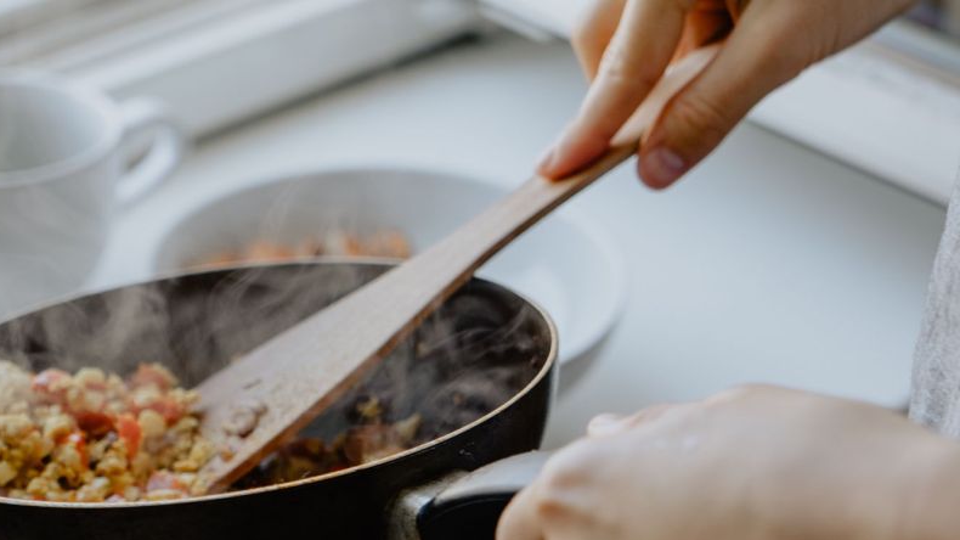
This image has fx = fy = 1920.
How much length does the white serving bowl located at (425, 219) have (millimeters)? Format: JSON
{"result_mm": 182}

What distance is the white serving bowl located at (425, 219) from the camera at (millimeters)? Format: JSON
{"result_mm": 815}

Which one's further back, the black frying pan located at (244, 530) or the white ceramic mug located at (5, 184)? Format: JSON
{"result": "white ceramic mug"}

